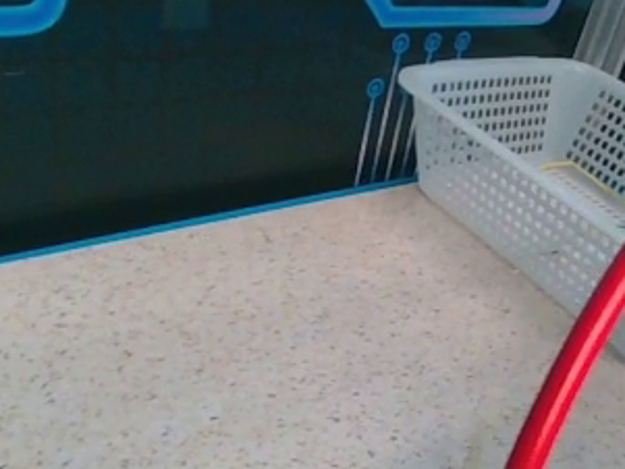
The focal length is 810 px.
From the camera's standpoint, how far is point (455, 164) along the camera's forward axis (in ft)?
2.19

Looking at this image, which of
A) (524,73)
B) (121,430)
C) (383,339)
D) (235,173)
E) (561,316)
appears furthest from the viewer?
(524,73)

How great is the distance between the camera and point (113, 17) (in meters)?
0.55

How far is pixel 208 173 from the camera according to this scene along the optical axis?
65.8cm

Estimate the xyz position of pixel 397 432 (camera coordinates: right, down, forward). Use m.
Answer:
(0.052, 0.121, 0.483)

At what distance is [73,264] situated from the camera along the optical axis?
57.5 centimetres

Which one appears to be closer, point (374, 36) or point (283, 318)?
point (283, 318)

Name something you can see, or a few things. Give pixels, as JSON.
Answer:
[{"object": "red cable", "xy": [619, 289]}]

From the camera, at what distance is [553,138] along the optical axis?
32.43 inches

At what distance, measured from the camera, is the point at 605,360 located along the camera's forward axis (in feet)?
1.88

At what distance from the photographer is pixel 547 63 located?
791mm

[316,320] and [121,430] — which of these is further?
[316,320]

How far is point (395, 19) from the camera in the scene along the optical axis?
0.68m

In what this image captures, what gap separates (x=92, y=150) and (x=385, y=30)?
0.826ft

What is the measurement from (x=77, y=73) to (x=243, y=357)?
210mm

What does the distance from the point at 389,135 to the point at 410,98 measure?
1.52 inches

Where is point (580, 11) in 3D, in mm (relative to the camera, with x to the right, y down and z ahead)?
(270, -226, 803)

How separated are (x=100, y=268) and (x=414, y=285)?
0.731ft
